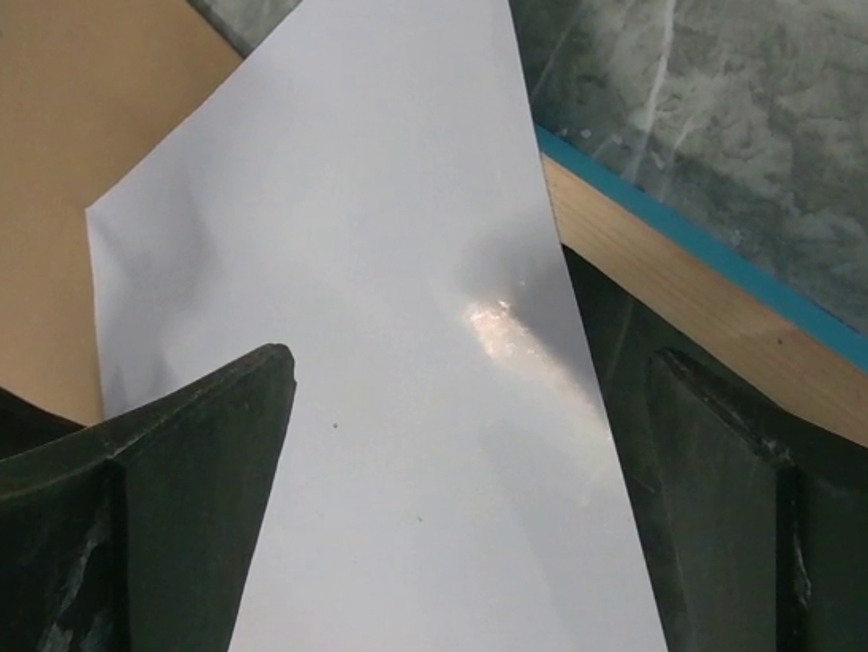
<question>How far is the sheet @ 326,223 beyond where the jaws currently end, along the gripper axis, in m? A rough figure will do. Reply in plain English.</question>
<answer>Depth-wise, along the approach, the sheet @ 326,223 lies in front of the fingers by 0.07 m.</answer>
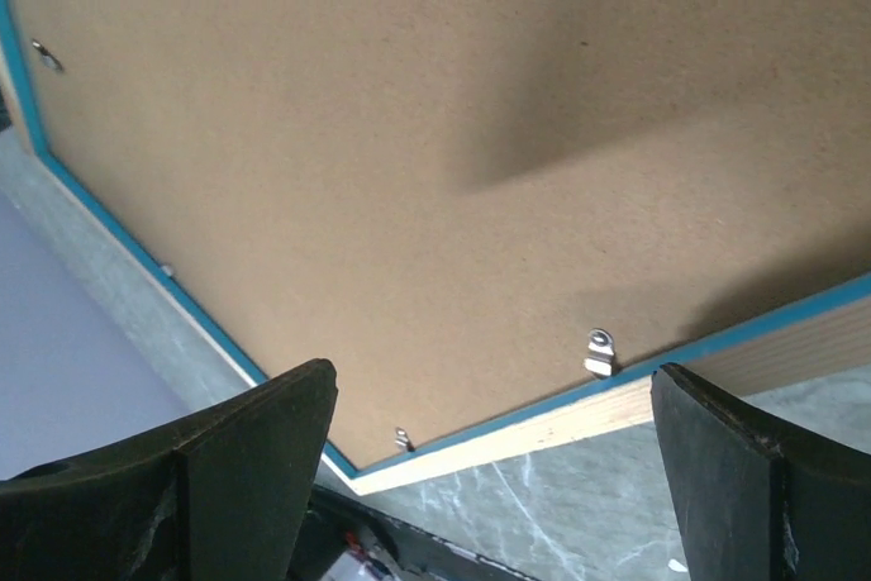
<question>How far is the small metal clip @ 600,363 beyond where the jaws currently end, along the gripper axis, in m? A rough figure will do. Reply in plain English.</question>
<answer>Depth-wise, along the approach, the small metal clip @ 600,363 lies in front of the fingers by 0.02 m.</answer>
